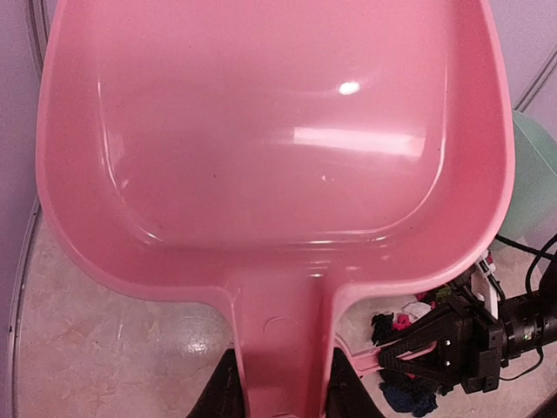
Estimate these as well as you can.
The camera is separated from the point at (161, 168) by 0.094 m.
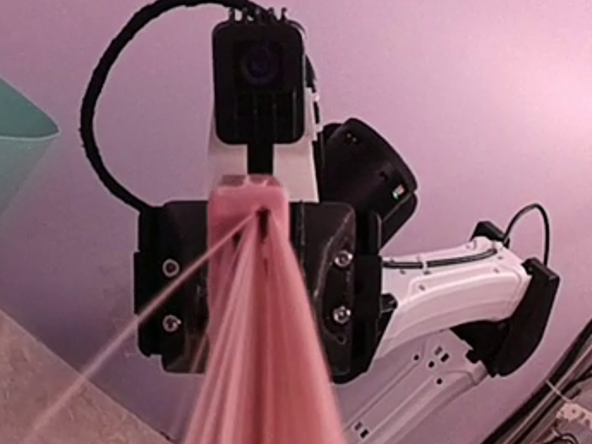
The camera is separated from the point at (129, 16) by 0.725 m.
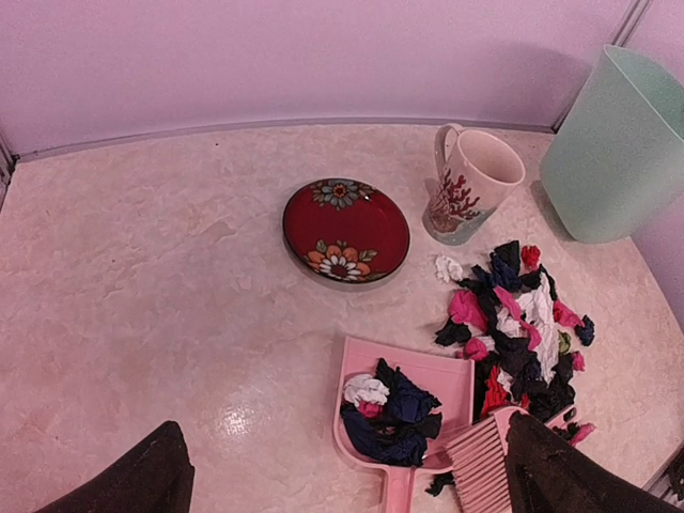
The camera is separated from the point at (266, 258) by 0.436 m.
